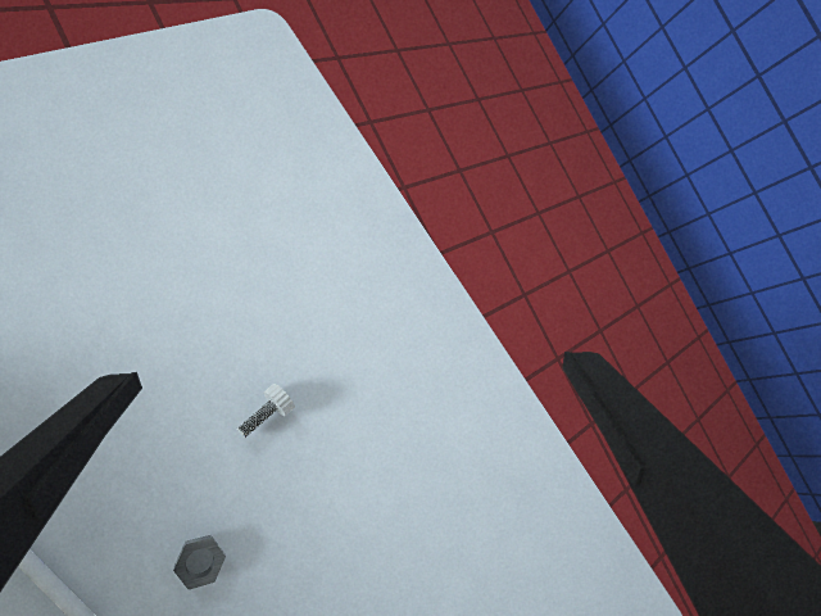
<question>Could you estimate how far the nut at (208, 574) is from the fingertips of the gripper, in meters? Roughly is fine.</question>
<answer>about 0.13 m</answer>
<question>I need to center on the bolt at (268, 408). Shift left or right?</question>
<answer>left</answer>
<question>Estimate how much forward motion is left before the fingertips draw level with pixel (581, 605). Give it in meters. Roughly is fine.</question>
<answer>about 0.06 m</answer>
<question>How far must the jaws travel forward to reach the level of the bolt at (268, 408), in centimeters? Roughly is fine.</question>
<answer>about 8 cm</answer>
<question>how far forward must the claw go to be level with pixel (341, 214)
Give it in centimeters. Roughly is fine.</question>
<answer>about 16 cm</answer>
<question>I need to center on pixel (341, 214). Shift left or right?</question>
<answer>left</answer>
